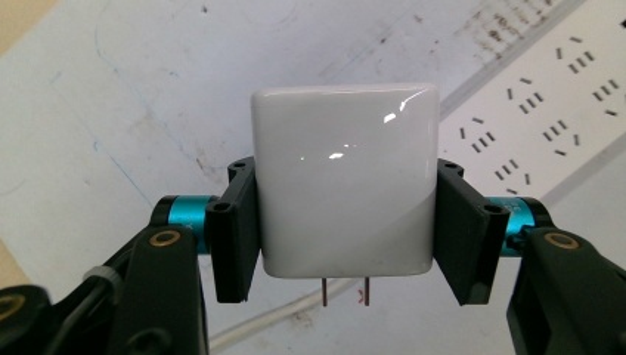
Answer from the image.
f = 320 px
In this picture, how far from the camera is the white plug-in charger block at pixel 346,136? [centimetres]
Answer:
8.5
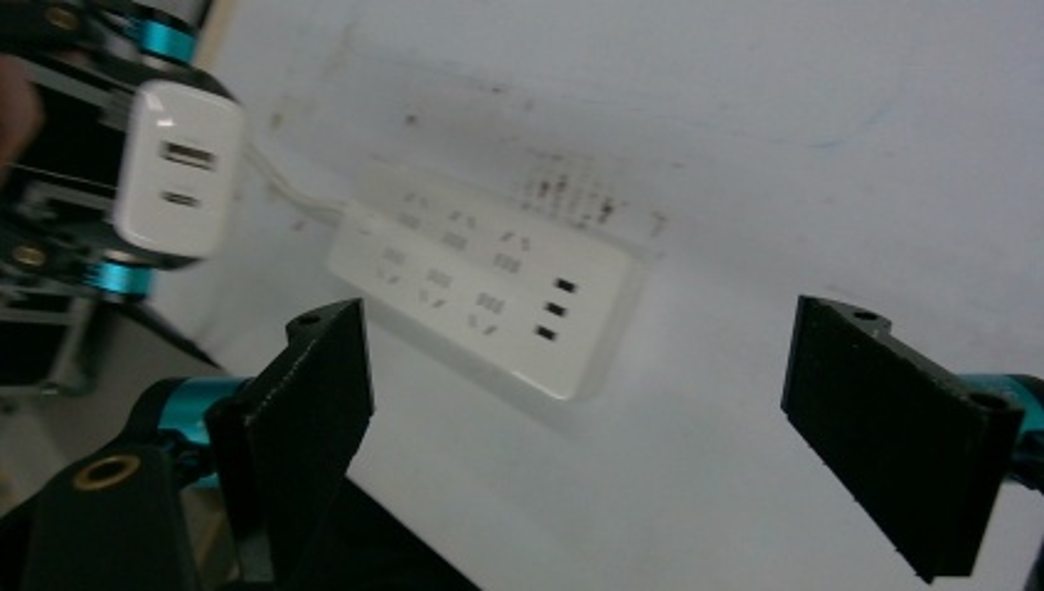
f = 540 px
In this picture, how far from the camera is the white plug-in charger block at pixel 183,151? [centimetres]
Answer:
16.8
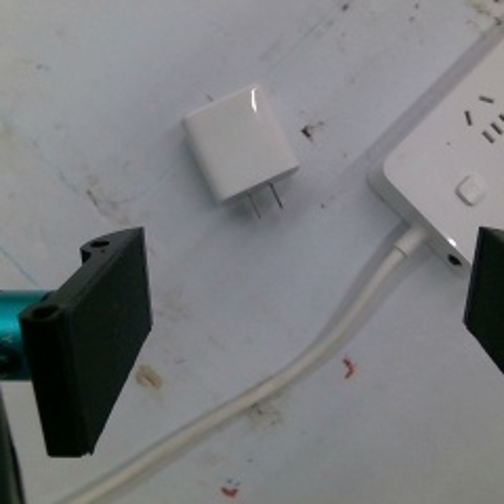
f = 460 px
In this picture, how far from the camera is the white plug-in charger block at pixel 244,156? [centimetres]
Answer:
23.4
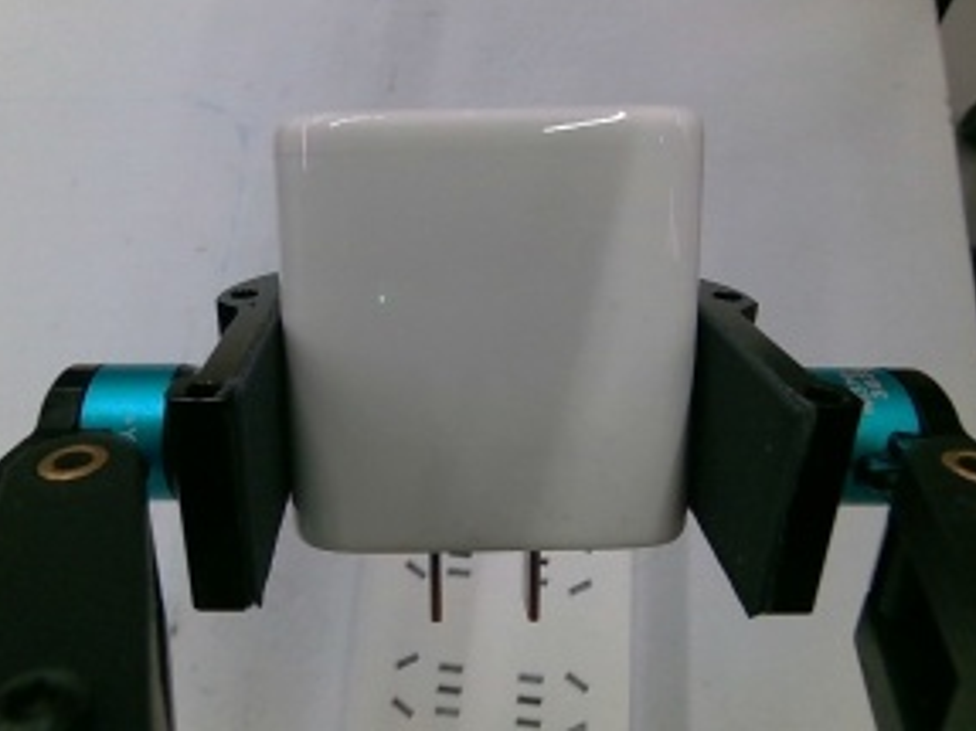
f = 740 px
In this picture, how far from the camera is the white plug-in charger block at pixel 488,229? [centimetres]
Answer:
8.4
